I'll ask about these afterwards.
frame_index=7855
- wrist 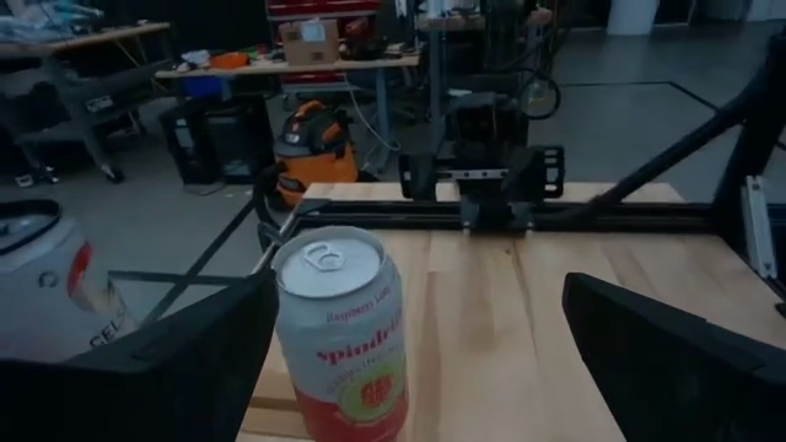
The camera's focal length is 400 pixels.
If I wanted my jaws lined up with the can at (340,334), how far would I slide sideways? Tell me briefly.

Approximately 1.3 inches to the left.

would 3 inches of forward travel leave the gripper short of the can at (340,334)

no

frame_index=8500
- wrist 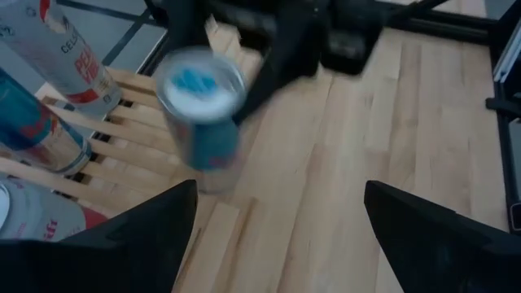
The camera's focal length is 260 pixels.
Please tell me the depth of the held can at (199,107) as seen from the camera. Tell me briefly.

Estimated at 5.7 inches.

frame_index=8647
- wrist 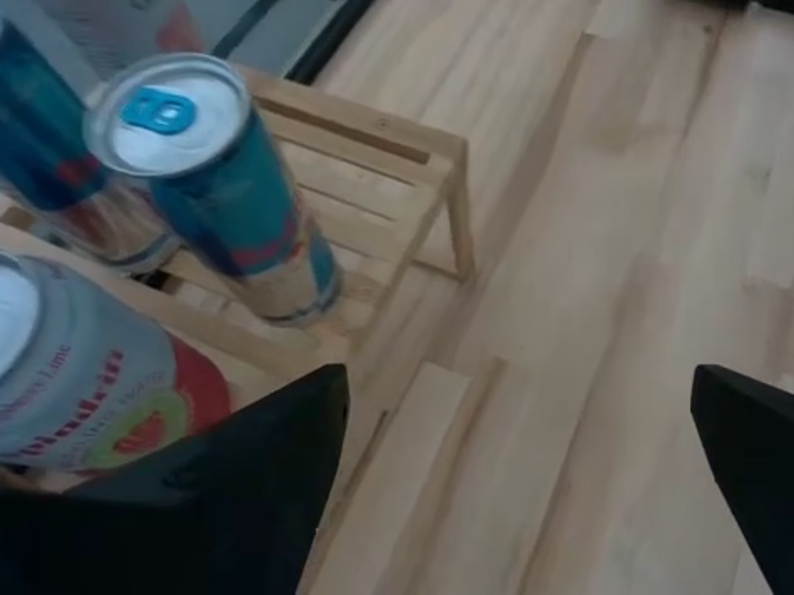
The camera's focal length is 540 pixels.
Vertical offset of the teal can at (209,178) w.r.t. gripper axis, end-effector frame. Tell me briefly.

Roughly 1.3 inches up.

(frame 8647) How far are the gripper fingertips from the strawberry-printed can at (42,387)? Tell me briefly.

approx 6.0 inches

